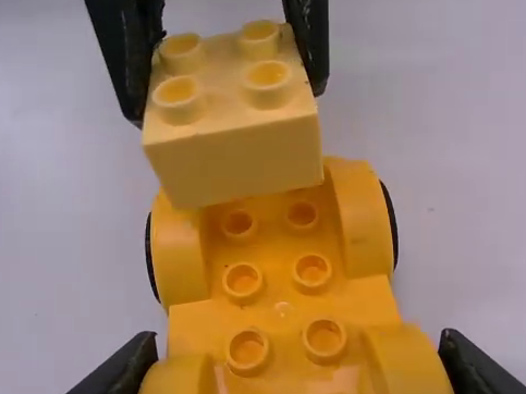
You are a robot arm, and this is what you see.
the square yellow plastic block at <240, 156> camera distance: 8.2 cm.
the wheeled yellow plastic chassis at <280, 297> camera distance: 9.5 cm.
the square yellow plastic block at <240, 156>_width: 3.2 cm.
